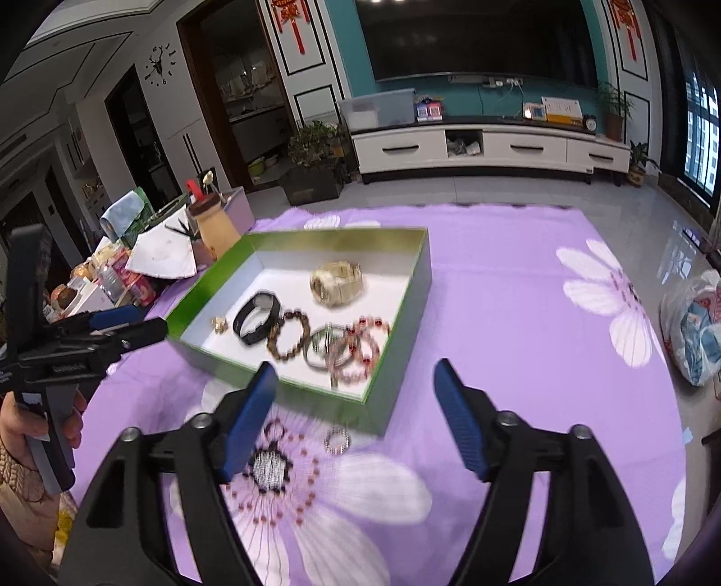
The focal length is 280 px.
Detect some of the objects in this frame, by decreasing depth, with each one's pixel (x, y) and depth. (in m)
1. green potted plant: [314, 155], 1.830 m
2. white tv cabinet: [401, 151], 1.608 m
3. beige bottle: [216, 230], 0.440 m
4. black smart band: [266, 300], 0.350 m
5. gold jewelry piece: [219, 324], 0.344 m
6. green box: [395, 264], 0.339 m
7. gold jewelry piece: [333, 284], 0.315 m
8. brown bead bracelet: [271, 346], 0.303 m
9. silver ring: [321, 340], 0.301 m
10. pink bead bracelet: [353, 339], 0.276 m
11. silver ring: [331, 446], 0.211 m

